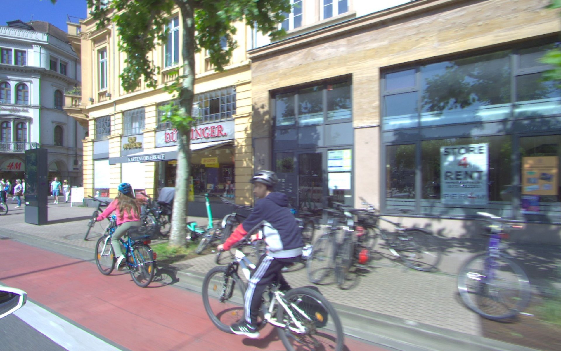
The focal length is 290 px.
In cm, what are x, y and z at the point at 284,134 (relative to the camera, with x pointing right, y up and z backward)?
(14, 156, -1015)

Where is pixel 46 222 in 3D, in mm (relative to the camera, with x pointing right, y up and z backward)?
(-8213, -1413, -10067)

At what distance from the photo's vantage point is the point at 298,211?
2430 millimetres

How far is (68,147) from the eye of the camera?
110ft

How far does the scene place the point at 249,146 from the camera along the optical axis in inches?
428

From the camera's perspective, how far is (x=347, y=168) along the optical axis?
900cm

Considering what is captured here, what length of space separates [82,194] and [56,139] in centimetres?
1957

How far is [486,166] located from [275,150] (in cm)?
622

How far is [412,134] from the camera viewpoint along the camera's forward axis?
801 centimetres

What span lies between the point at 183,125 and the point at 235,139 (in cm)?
530

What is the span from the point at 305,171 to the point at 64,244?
390 inches

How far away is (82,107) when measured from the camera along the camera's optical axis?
17173mm

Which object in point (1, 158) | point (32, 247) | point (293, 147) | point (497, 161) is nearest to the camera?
point (32, 247)

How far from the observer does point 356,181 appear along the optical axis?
8.59 meters

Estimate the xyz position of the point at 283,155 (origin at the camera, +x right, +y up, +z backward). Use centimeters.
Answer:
(13, 105, -1233)

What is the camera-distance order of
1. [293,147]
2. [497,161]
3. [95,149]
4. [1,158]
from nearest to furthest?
[293,147] < [497,161] < [95,149] < [1,158]

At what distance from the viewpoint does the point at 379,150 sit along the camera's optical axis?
8.31 metres

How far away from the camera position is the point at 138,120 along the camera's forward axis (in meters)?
15.6

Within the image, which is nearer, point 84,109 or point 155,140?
point 155,140

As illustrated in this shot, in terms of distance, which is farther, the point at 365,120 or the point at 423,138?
the point at 365,120

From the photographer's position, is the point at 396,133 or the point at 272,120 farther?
the point at 272,120

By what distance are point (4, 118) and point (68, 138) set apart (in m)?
5.56

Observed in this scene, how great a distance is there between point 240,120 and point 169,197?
4.46 m
